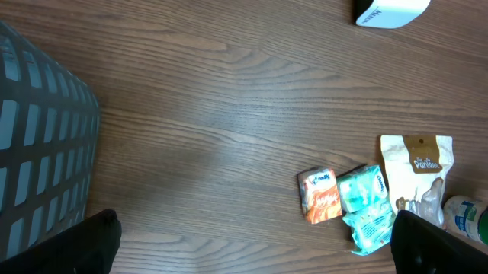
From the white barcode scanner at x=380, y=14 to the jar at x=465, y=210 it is 35 centimeters.
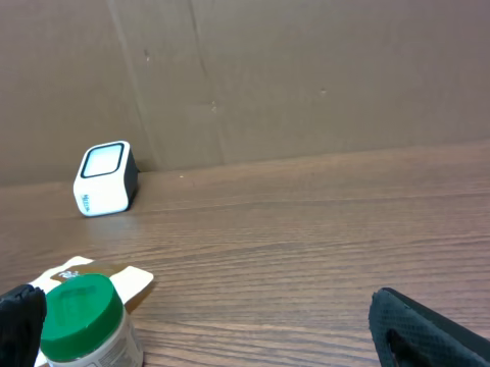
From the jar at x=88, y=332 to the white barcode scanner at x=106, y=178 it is 35 centimeters.
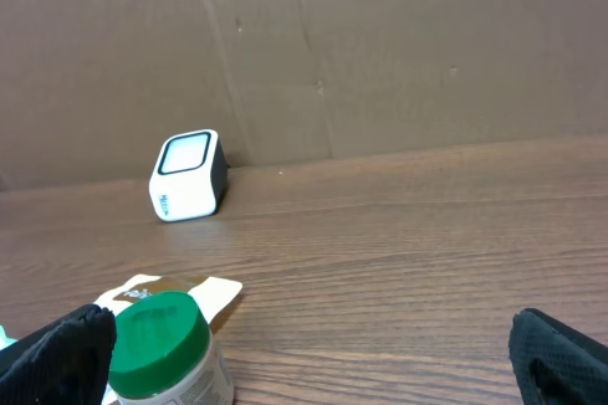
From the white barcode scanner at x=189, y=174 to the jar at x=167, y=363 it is 35 centimeters.
